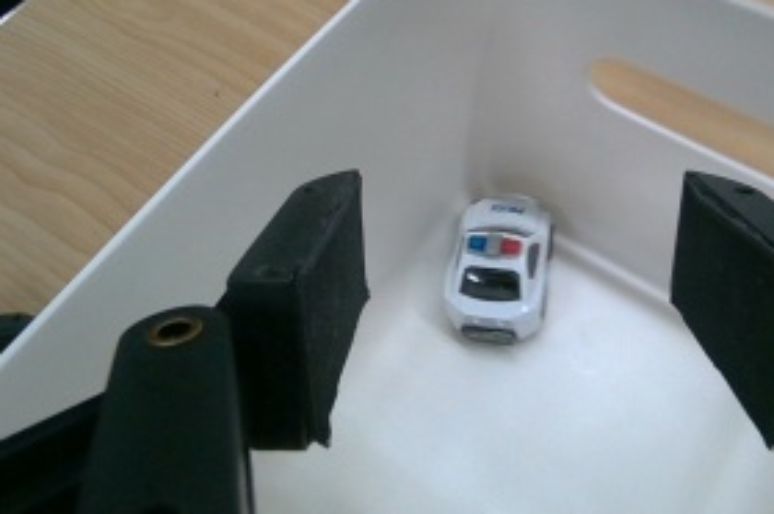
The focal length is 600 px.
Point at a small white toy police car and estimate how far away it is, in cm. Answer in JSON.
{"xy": [496, 280], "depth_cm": 24.7}
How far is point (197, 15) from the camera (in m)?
0.378
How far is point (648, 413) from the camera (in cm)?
23.6
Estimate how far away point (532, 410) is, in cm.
24.2
